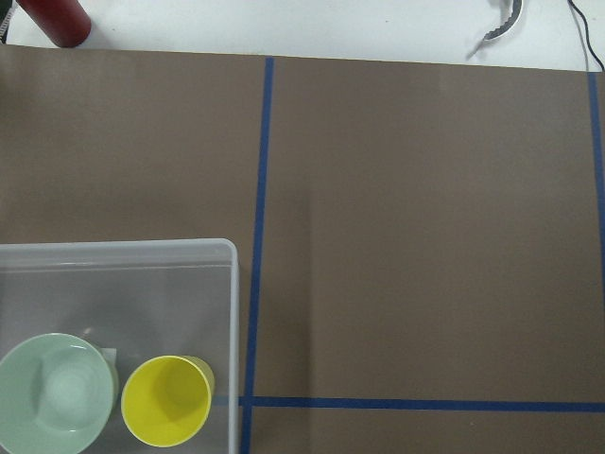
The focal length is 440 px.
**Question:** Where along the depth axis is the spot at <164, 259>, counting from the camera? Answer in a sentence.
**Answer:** The depth is 46.5 cm.

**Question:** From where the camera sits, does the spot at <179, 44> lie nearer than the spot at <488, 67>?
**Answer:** No

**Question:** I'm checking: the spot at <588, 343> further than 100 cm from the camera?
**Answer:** No

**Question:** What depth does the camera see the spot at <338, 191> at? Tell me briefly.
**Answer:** Somewhere near 50.9 cm.

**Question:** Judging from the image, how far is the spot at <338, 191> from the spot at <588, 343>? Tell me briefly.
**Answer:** 32.7 cm

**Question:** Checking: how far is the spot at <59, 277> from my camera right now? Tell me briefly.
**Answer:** Roughly 48.1 cm.

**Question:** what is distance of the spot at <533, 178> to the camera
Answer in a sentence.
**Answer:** It's about 52.0 cm away.

